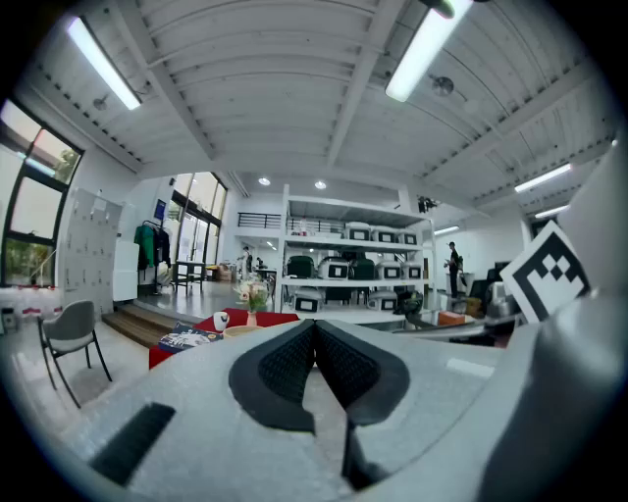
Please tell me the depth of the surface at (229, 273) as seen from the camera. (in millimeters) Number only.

5607

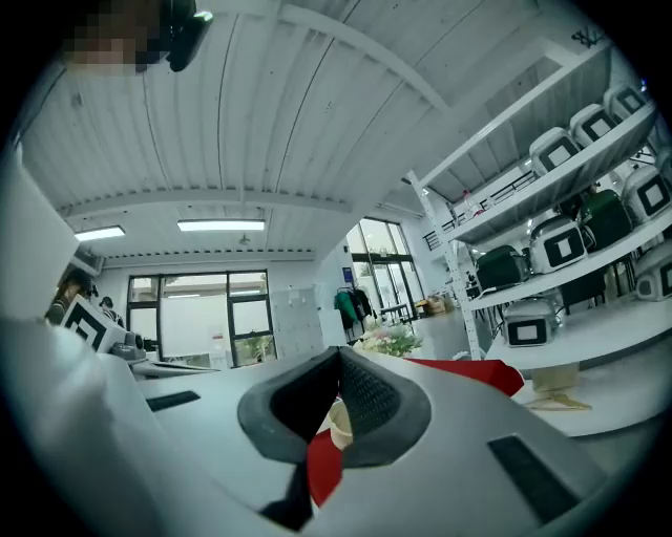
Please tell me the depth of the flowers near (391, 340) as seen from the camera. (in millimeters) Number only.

454

